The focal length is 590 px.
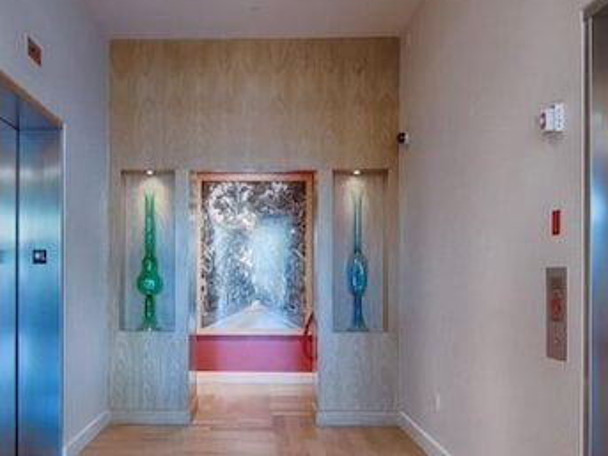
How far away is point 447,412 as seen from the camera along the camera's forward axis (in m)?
4.24

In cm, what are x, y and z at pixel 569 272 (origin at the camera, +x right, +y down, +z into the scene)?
(114, 20, 269)

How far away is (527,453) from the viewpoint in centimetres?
301

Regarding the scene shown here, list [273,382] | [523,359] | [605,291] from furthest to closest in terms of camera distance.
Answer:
[273,382] > [523,359] > [605,291]

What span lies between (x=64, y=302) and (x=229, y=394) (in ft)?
10.4

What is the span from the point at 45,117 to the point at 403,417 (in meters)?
3.93

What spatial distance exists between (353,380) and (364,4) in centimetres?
330

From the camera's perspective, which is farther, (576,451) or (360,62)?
(360,62)

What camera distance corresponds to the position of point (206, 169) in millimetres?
5585

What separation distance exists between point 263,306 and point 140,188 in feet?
8.49

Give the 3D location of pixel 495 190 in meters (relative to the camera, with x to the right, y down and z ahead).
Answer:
(1.07, -0.20, 3.53)

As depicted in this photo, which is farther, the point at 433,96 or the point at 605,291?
the point at 433,96

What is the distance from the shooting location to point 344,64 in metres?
5.77

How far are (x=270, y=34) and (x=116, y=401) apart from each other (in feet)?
12.2

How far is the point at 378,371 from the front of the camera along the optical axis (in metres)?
5.60

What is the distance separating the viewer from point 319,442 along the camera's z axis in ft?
16.2

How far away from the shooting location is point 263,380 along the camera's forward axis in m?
7.49

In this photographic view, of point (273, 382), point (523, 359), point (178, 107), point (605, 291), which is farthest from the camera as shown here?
point (273, 382)

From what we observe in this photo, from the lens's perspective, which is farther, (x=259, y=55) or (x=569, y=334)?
(x=259, y=55)

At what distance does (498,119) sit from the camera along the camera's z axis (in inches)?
139

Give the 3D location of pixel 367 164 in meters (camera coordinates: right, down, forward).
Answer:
(0.58, -0.59, 5.72)

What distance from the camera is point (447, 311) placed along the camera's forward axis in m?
4.31

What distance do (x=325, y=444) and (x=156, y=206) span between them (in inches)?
107
